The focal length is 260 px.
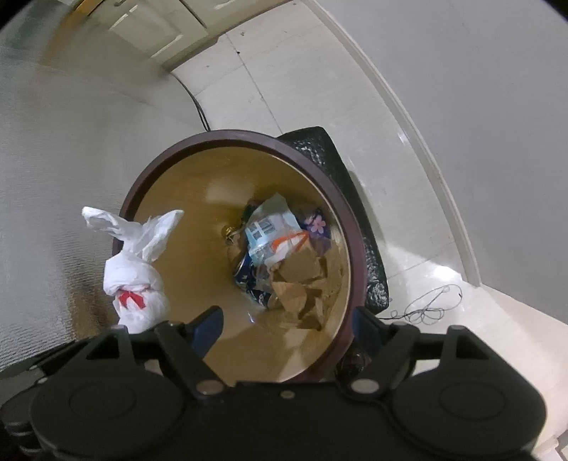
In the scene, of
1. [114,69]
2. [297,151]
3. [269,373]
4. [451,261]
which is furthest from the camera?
[451,261]

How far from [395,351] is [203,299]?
0.316 m

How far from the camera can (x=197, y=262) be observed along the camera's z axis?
360 mm

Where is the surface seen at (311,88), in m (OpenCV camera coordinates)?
(0.063, -0.467, 0.680)

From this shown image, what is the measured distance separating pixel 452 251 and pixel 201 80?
3.177 feet

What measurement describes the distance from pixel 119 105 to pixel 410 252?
0.780 m

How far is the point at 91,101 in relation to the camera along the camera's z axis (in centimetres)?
32.2

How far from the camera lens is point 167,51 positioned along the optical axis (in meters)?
0.661

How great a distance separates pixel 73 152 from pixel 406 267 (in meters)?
0.768

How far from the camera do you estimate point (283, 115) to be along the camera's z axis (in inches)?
27.79

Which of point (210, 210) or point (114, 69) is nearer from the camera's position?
point (210, 210)

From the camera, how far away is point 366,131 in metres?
0.659

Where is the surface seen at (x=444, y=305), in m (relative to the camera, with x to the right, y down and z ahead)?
(0.437, 0.167, 0.644)

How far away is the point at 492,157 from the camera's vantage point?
1.047ft

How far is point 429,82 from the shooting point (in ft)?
1.258

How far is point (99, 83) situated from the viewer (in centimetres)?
35.1

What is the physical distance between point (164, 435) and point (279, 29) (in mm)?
1007

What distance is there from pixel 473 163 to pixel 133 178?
61.1 cm

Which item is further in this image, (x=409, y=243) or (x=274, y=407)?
(x=409, y=243)

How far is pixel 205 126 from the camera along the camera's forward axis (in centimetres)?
74.4

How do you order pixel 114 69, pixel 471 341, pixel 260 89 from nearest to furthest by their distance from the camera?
pixel 471 341
pixel 114 69
pixel 260 89

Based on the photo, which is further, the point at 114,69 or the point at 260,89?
the point at 260,89

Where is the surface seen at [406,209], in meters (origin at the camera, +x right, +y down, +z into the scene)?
(0.309, -0.099, 0.652)
